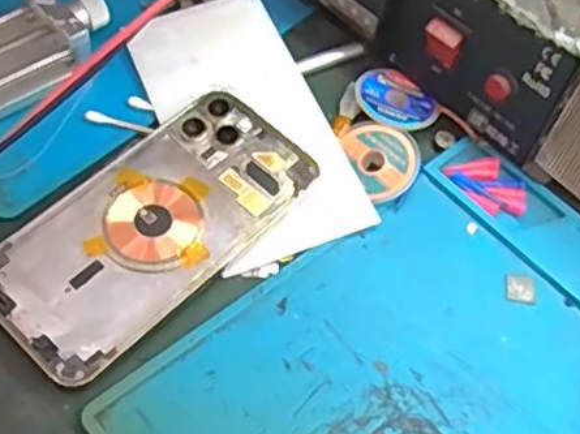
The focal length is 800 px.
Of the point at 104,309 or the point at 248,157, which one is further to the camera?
the point at 248,157

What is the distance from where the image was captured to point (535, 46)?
0.361 metres

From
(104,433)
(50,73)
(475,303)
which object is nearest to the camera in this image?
(104,433)

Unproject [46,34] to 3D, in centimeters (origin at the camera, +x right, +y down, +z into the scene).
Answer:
(-12.9, -9.7, 41.8)

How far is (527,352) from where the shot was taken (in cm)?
35.7

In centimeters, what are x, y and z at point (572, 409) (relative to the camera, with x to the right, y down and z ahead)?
(12.0, 8.2, 34.3)

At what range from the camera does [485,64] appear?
0.388m

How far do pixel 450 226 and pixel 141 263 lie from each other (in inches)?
5.92

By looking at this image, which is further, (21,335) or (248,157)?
(248,157)

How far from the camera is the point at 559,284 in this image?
37.8 cm

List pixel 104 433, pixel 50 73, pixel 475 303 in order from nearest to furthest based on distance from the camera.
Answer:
1. pixel 104 433
2. pixel 475 303
3. pixel 50 73

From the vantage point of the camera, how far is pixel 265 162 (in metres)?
0.390

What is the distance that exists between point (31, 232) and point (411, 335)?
17.8 cm

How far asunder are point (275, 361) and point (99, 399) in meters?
0.076

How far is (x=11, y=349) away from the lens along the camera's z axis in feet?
1.115

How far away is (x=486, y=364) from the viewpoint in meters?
0.354

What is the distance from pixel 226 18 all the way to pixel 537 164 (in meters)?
0.185

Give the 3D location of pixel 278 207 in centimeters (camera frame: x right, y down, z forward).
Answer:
(-0.6, -0.4, 37.9)

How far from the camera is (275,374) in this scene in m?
0.341

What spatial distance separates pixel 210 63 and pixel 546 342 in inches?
8.68

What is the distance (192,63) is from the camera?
426mm

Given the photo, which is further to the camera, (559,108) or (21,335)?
(559,108)

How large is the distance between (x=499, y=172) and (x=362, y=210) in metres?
0.077
